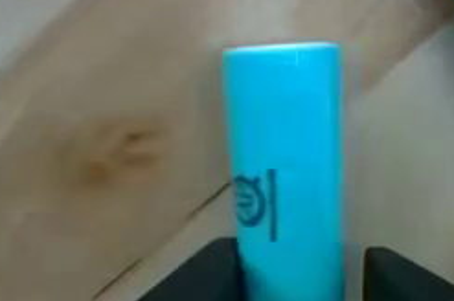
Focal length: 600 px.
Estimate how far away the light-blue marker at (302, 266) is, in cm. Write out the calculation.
Actual size ~ 1.6 cm
Opposite edges: (243, 268), (342, 266)
Size in the image = sqrt((342 - 243)**2 + (268 - 266)**2) = 99 px
Depth = focal length * actual size / size in the image = 600 * 1.6 / 99 = 9.7 cm
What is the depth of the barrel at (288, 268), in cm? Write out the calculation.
Actual size ~ 1.6 cm
Opposite edges: (242, 271), (343, 266)
Size in the image = sqrt((343 - 242)**2 + (271 - 266)**2) = 101 px
Depth = focal length * actual size / size in the image = 600 * 1.6 / 101 = 9.5 cm
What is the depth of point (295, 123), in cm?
8.7
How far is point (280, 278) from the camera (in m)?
0.093
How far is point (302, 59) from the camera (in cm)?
8.5
